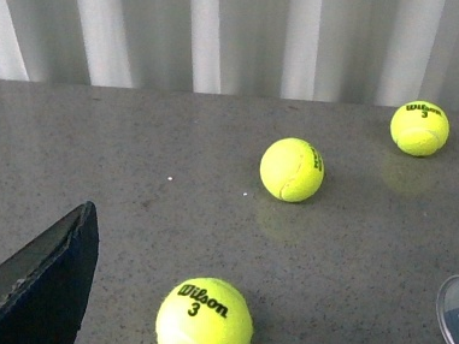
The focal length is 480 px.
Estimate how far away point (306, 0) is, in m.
0.63
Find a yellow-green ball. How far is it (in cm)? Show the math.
Pixel: (202, 320)
Opposite edges: (156, 328), (252, 328)
Span in pixels = 252 - 156 = 96 px
Actual span ~ 6.6 cm
Distance from the camera = focal length * actual span / span in pixels = 480 * 6.6 / 96 = 33.0 cm
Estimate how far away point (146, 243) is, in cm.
45.2
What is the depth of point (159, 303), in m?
0.40
